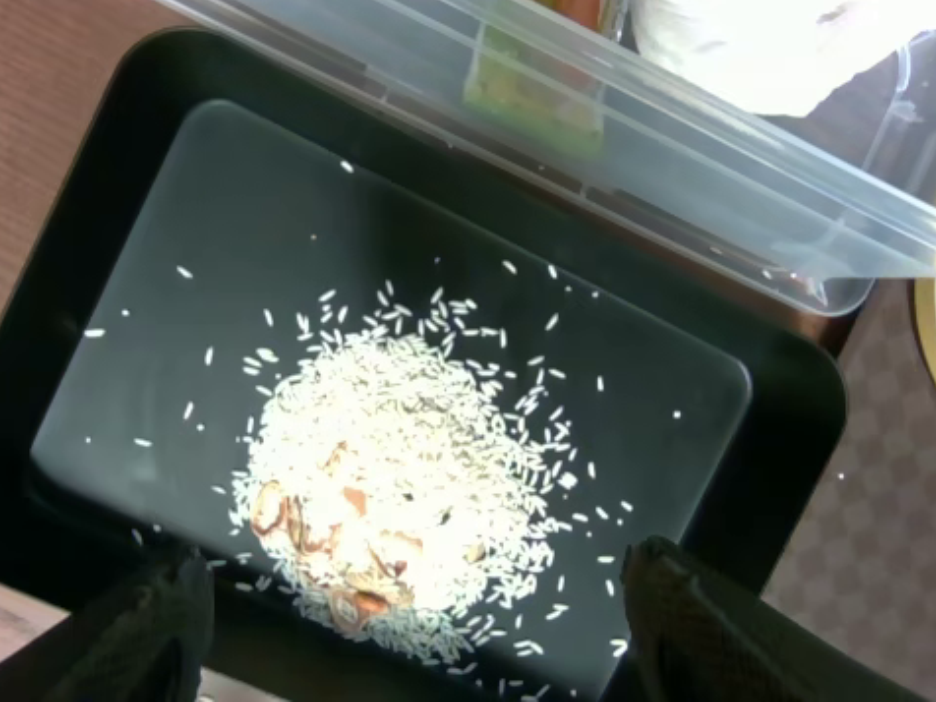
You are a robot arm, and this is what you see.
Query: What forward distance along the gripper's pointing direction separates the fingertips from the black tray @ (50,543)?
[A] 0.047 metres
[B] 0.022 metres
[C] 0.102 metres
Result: [C]
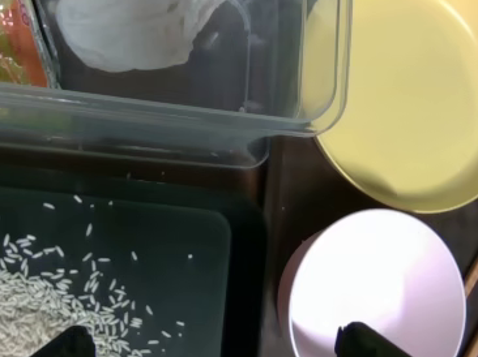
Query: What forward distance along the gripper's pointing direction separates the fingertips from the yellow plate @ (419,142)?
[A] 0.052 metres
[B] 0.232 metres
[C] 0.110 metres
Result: [B]
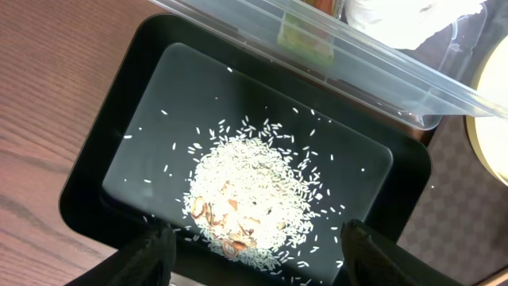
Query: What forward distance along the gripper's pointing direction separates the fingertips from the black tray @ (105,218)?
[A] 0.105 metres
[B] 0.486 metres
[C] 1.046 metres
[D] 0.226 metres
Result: [A]
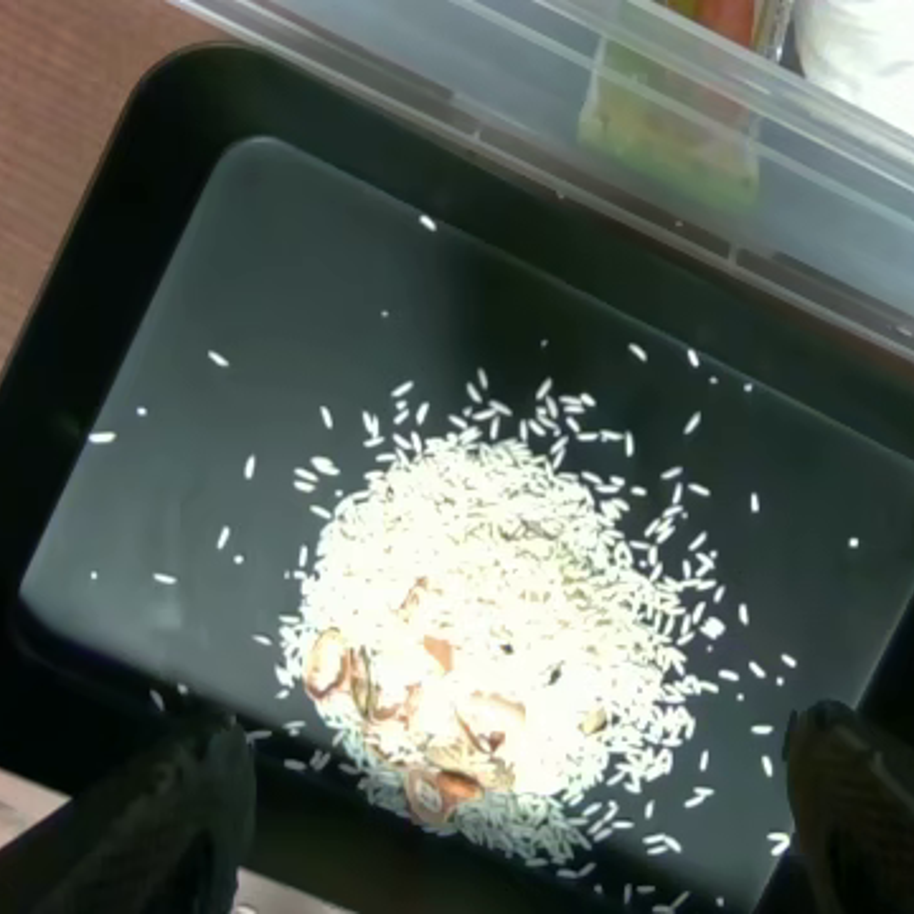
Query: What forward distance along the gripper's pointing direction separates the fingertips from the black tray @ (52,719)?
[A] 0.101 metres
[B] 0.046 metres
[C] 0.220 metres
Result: [A]
